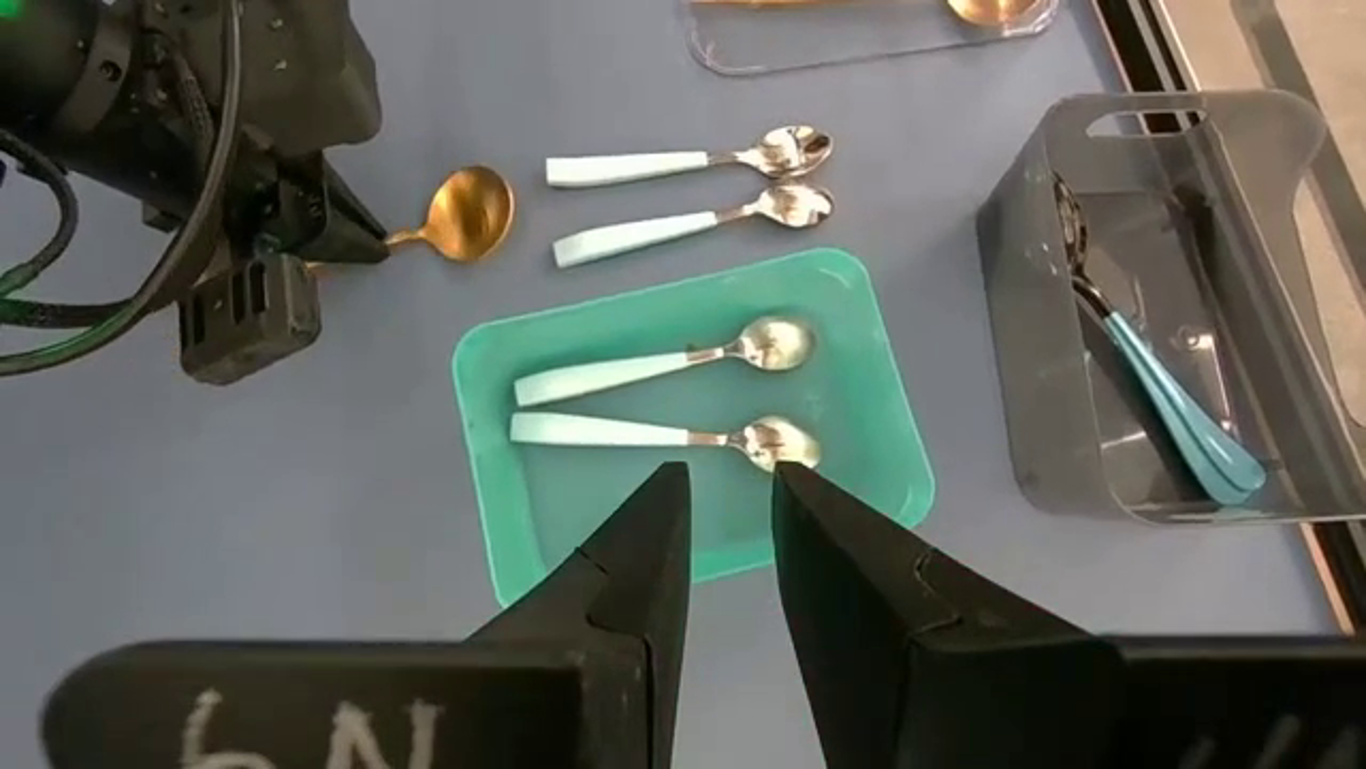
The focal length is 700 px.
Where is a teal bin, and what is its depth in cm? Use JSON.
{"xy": [513, 503], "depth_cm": 33.0}
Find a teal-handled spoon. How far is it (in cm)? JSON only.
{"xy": [1164, 396], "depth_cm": 35.2}
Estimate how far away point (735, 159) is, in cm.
38.7
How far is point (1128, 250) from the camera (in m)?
0.381
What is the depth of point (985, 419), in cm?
36.4
